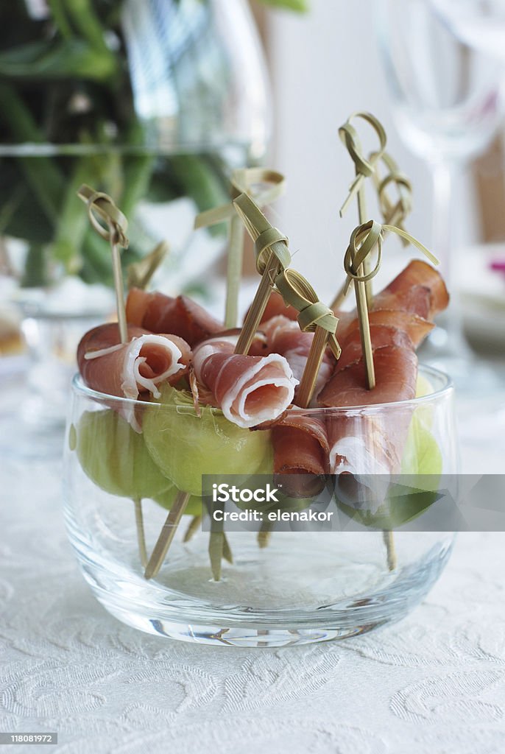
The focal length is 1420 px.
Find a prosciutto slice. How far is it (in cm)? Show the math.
Pixel: (369, 432)
Endpoints: (352, 504), (401, 334)
Size in the image = sqrt((401 - 352)**2 + (504 - 334)**2) = 177 px
True size ~ 4.5 cm
Distance from the camera = focal length * true size / size in the image = 1420 * 4.5 / 177 = 36.1 cm
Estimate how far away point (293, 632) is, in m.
0.38
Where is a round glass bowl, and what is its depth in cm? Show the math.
Pixel: (255, 572)
Endpoints: (65, 512), (450, 536)
Size in the image = sqrt((450 - 65)**2 + (536 - 512)**2) = 386 px
True size ~ 10.3 cm
Distance from the camera = focal length * true size / size in the image = 1420 * 10.3 / 386 = 37.9 cm
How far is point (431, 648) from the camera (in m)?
0.39
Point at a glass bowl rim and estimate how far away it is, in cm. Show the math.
Pixel: (301, 411)
Endpoints: (74, 394), (451, 390)
Size in the image = sqrt((451 - 74)**2 + (394 - 390)**2) = 377 px
True size ~ 10.0 cm
Distance from the camera = focal length * true size / size in the image = 1420 * 10.0 / 377 = 37.7 cm
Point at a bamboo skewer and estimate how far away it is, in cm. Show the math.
Pixel: (116, 241)
Endpoints: (101, 193), (146, 561)
Size in the image = sqrt((146 - 101)**2 + (561 - 193)**2) = 371 px
True size ~ 10.3 cm
Distance from the camera = focal length * true size / size in the image = 1420 * 10.3 / 371 = 39.4 cm
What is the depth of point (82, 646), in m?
0.39
